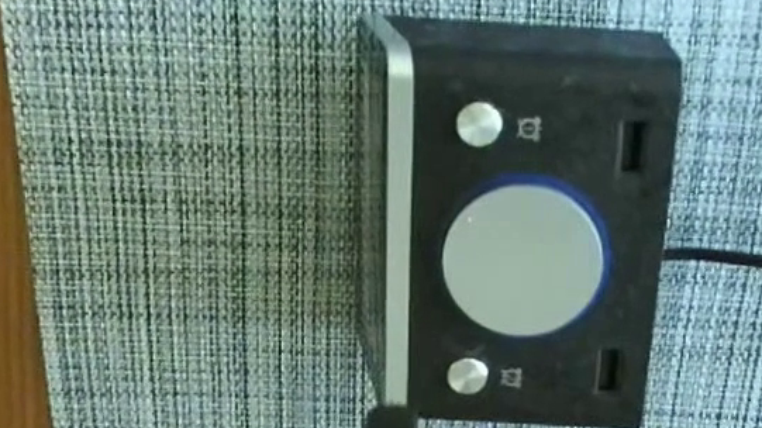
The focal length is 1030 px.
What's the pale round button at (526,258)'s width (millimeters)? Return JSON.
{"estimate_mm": 42}
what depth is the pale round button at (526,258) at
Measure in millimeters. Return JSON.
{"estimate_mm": 263}
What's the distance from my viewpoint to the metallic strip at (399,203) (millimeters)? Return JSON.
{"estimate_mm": 254}
